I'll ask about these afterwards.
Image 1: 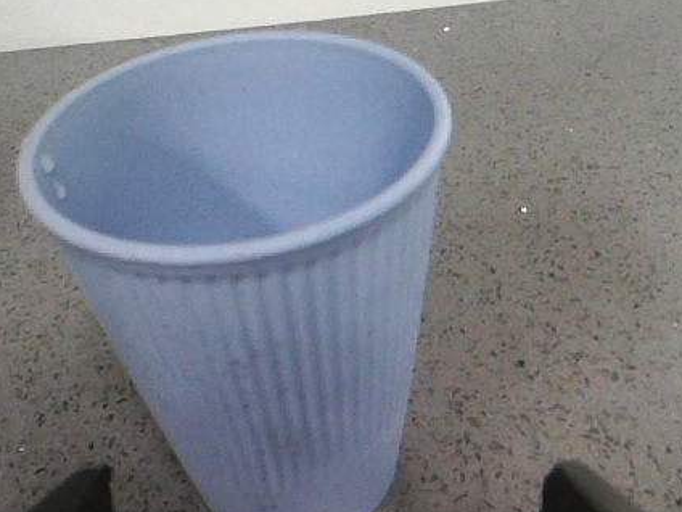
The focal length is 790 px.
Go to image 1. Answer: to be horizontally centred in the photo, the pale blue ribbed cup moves right.
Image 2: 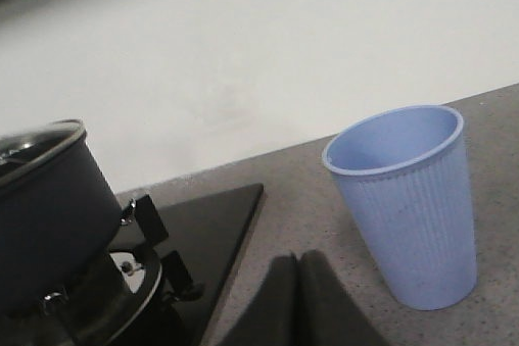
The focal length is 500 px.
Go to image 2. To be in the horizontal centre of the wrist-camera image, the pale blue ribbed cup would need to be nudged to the left.
